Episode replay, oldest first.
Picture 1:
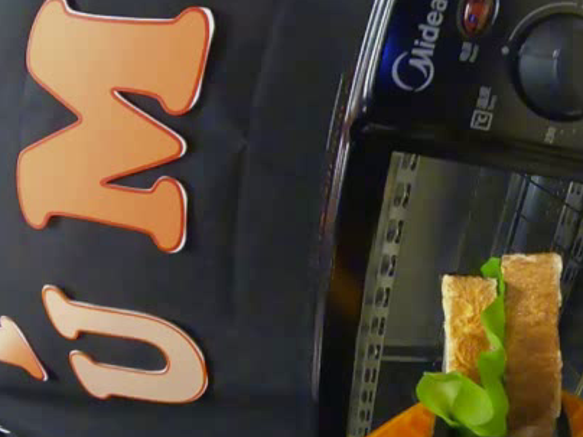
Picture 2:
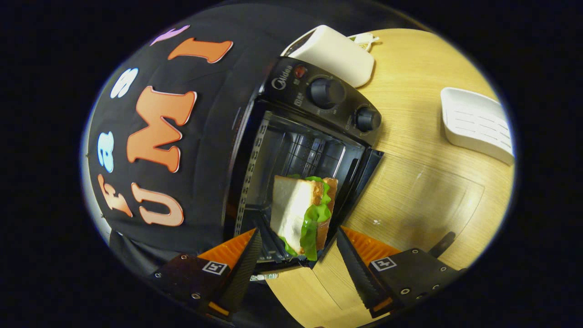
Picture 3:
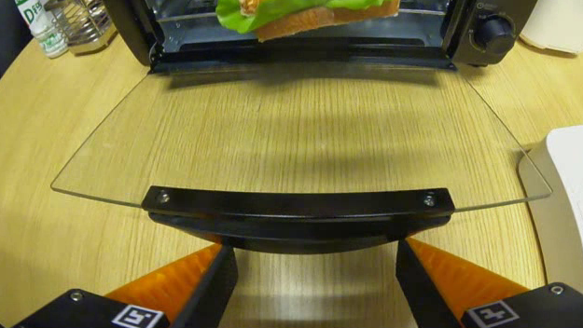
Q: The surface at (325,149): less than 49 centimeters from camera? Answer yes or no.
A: yes
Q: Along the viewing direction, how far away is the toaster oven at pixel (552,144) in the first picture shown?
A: roughly 12.0 centimeters
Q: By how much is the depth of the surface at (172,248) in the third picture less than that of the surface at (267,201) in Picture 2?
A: 18.2 centimeters
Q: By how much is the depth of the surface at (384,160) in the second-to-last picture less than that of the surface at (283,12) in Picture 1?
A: 35.7 centimeters
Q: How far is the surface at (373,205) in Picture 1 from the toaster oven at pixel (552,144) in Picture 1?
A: roughly 5.7 centimeters
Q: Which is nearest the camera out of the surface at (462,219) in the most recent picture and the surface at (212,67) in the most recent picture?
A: the surface at (462,219) in the most recent picture
